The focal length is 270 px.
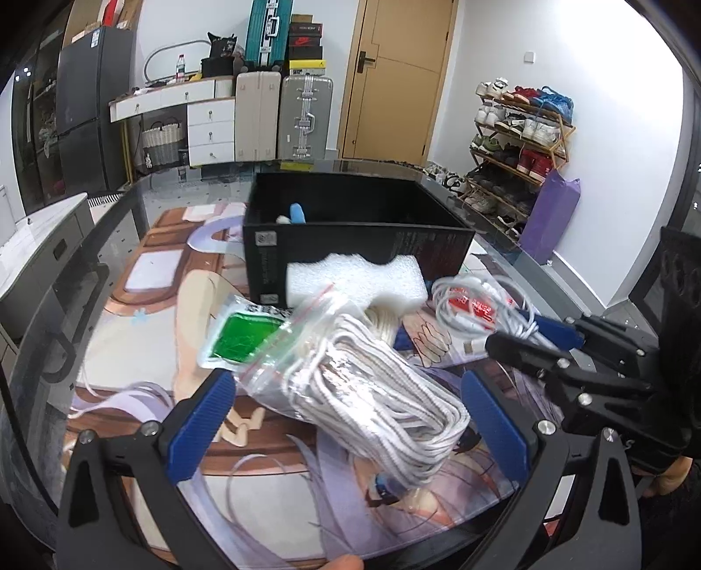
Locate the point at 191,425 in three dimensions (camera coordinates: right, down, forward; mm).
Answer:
(-51, 43, 68)

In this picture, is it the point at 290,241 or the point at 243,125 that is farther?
the point at 243,125

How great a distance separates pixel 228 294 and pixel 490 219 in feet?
6.006

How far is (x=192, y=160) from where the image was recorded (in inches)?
59.74

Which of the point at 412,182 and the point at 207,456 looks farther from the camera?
the point at 412,182

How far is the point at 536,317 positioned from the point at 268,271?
0.182 meters

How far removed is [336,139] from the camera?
212.4 centimetres

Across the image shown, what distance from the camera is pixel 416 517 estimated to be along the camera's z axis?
0.334 ft

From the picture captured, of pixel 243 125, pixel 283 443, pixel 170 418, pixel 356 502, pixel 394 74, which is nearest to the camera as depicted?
pixel 170 418

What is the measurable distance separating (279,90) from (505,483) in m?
1.982

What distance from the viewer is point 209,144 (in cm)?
148.3

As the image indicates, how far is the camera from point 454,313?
0.177m

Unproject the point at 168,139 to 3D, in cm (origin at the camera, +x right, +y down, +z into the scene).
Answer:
(-127.9, -108.2, 136.6)

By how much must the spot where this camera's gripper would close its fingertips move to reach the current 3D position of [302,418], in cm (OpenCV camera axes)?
(-2.2, 2.7, -1.1)

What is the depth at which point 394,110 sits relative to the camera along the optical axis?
6.644 feet

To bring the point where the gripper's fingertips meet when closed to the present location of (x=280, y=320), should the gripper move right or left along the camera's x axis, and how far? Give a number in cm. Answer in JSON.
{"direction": "left", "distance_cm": 4.5}

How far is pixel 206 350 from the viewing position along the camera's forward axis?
14.9cm

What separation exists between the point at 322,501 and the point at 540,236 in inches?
59.95

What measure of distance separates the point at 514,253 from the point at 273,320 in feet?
1.319

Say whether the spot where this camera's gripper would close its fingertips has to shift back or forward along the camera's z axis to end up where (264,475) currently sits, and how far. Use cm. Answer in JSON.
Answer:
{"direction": "back", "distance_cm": 1.9}

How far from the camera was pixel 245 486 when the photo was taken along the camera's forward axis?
104 millimetres

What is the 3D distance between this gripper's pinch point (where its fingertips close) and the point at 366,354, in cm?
0.9

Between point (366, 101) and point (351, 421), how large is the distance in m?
2.498

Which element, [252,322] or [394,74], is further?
[394,74]

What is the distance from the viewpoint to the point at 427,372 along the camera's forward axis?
0.179 m

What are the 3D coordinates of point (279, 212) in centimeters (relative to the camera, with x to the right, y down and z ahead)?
(-7.1, -8.1, 26.1)

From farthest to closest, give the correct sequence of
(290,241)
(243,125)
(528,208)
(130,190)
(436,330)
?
(243,125)
(528,208)
(130,190)
(436,330)
(290,241)
